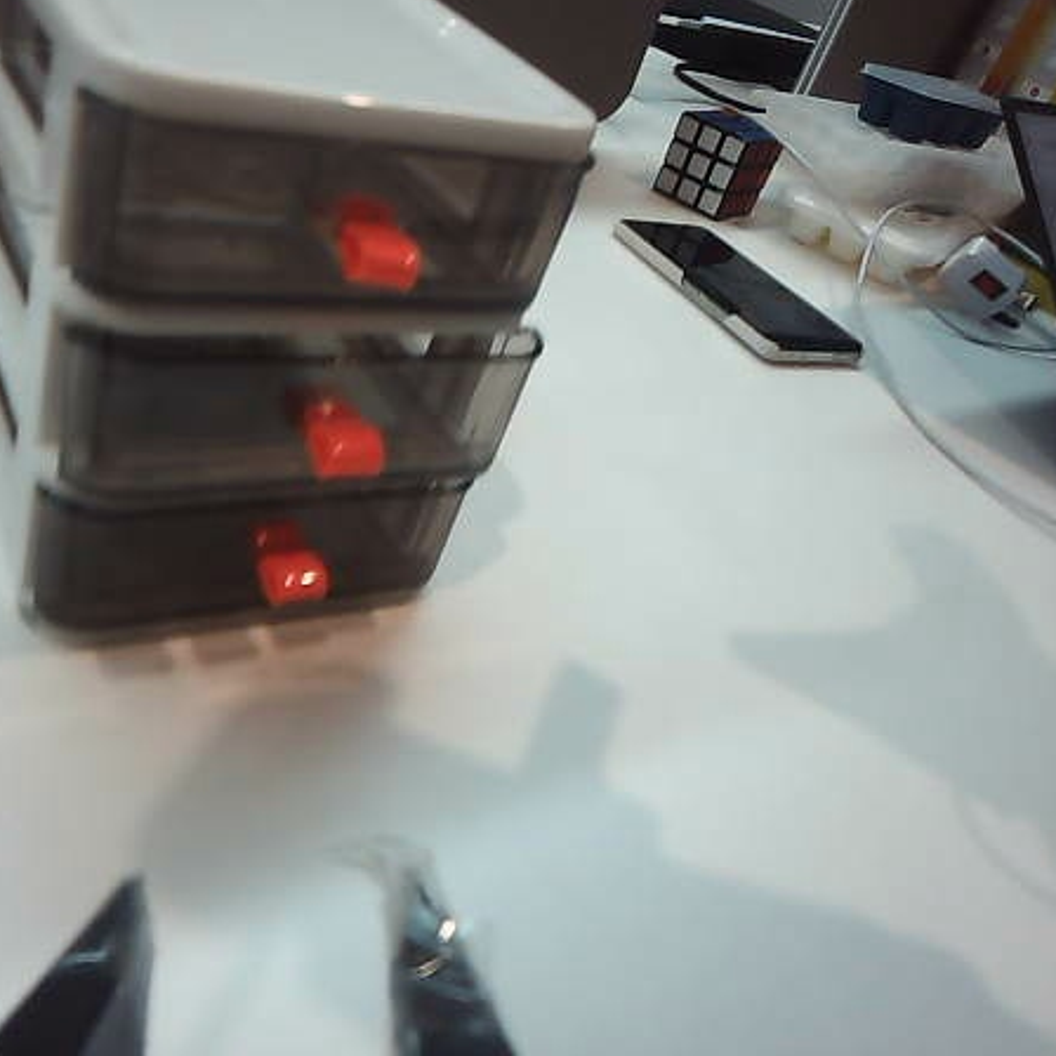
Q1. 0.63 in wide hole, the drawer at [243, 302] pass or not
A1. No.

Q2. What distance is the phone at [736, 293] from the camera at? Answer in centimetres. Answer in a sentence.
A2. The range from the camera to the phone at [736, 293] is 64.8 cm.

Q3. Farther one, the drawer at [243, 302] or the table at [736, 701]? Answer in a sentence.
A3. Between the table at [736, 701] and the drawer at [243, 302], the one that lies farther from the camera is the table.

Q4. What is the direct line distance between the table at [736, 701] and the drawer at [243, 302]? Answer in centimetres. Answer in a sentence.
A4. The Euclidean distance from the table at [736, 701] to the drawer at [243, 302] measures 21.5 cm.

